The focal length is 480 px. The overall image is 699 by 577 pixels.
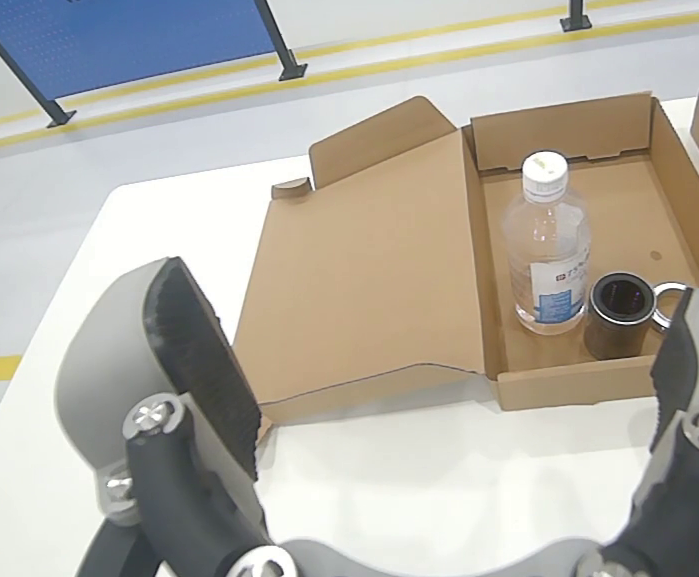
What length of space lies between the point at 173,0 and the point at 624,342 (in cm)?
278.7

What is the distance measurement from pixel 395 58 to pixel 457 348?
2331 mm

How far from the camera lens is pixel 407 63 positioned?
2314mm

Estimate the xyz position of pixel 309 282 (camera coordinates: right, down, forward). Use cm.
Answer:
(-4.1, -0.6, 52.8)

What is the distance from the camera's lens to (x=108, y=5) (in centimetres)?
252.3

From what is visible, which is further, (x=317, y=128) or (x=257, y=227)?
(x=317, y=128)

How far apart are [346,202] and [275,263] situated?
0.356ft

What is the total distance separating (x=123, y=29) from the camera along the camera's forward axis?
8.607ft

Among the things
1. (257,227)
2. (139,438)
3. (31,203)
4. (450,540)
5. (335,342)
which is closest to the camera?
(139,438)

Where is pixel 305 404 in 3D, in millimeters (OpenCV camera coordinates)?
(-34, 93, 401)

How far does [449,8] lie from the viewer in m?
2.242

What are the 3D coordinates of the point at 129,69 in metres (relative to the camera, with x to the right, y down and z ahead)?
(-1.232, -1.230, 2.828)

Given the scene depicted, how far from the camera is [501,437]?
389 millimetres

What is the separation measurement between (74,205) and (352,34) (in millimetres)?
1577

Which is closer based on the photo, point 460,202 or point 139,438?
point 139,438

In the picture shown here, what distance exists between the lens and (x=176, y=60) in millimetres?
2731

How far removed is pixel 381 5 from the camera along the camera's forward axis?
2296 millimetres

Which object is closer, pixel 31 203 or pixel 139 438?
pixel 139 438

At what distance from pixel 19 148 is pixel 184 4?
134.5cm

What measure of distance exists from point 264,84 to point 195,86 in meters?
0.456

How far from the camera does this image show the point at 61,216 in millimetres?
2393

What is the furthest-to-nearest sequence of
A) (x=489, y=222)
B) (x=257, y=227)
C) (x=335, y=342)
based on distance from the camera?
(x=257, y=227), (x=489, y=222), (x=335, y=342)

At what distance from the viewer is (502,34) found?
2223mm
